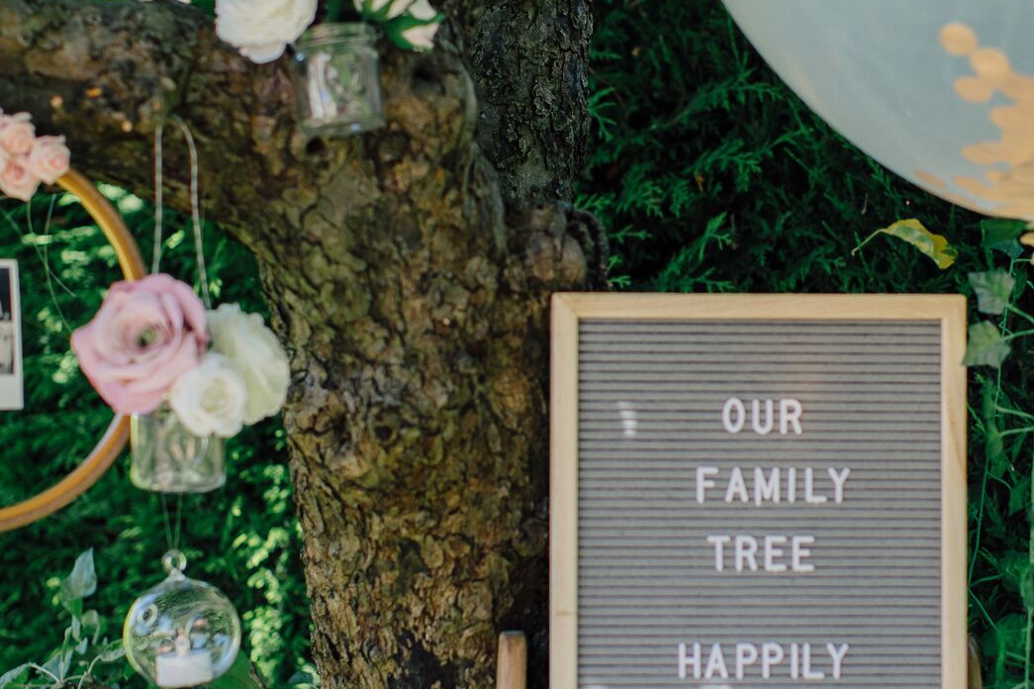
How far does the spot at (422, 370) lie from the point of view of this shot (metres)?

1.620 metres

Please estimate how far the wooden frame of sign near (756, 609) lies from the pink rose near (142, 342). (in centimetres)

48.3 centimetres

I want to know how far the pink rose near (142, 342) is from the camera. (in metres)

1.491 metres

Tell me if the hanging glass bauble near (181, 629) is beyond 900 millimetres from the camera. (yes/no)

yes

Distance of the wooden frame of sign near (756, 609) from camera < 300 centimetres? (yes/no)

yes

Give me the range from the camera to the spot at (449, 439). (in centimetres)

165.1 centimetres

